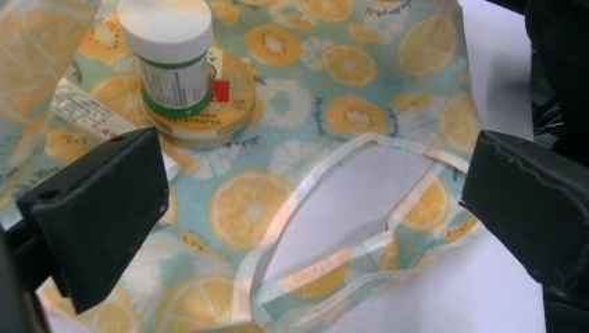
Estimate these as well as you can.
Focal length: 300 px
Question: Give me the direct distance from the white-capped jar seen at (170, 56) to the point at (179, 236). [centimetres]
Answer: around 9.2 cm

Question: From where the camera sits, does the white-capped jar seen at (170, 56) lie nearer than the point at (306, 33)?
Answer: yes

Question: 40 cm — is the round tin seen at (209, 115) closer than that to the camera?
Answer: yes

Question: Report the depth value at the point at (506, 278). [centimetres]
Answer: around 19.7 cm

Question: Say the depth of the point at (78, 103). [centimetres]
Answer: around 17.2 cm

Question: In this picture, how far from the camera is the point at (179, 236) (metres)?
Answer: around 0.163 m

